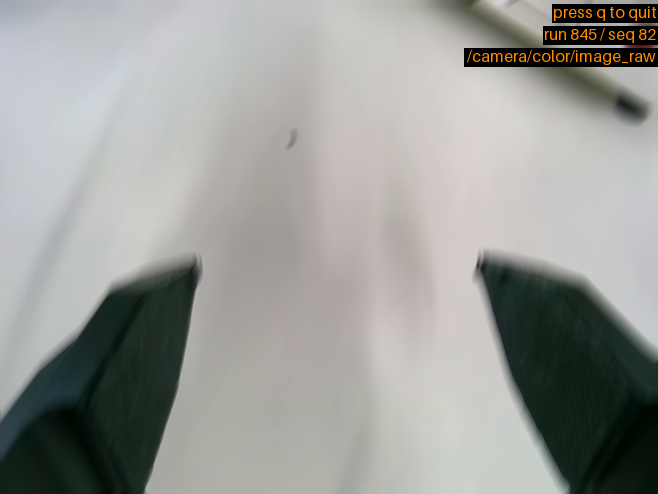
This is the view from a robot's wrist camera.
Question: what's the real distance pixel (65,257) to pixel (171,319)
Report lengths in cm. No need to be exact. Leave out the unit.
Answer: 9

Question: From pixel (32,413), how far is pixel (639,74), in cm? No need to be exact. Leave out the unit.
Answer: 25

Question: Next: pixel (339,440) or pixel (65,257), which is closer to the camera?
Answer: pixel (339,440)

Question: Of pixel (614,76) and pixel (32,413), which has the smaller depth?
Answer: pixel (32,413)

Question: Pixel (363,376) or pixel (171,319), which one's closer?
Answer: pixel (171,319)

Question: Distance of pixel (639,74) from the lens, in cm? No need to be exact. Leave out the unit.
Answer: 19

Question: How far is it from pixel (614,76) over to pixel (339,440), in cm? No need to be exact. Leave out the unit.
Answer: 21

